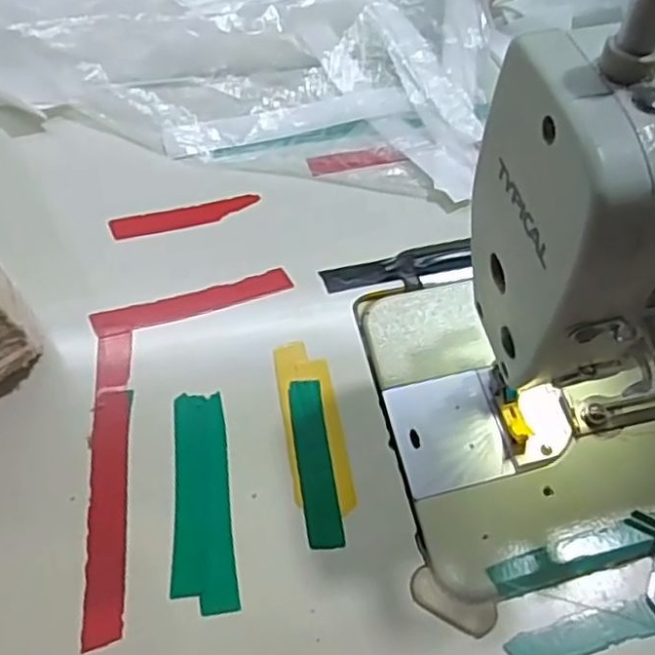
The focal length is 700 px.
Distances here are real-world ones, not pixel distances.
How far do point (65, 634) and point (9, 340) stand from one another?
0.140m

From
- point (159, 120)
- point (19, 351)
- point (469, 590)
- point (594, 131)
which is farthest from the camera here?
point (159, 120)

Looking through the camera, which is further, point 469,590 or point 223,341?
point 223,341

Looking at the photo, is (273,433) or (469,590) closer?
(469,590)

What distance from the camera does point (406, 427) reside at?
15.03 inches

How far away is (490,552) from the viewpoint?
34.6cm

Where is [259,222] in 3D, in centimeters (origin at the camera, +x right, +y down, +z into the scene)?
(-4.3, -6.9, 45.9)

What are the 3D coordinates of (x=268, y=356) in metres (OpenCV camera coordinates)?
(-0.032, 0.015, 0.405)

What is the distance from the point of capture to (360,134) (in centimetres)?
48.4

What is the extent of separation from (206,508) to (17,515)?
89 mm

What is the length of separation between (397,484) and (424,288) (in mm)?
125

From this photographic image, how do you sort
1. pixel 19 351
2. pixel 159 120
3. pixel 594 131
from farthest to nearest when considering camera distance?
pixel 159 120 > pixel 19 351 > pixel 594 131

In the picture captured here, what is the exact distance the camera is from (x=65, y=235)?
0.447 m

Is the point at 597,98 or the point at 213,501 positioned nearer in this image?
the point at 597,98

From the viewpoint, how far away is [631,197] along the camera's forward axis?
18.9 cm

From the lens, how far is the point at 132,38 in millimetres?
505

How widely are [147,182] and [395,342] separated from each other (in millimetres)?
202

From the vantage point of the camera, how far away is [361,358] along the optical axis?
15.92 inches

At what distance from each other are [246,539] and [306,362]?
0.328ft

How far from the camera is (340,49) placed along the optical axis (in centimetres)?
51.2

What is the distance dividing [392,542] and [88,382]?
7.25 inches

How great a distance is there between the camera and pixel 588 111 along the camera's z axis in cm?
19.5

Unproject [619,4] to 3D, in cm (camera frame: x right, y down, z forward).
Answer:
(23.7, -26.3, 52.9)
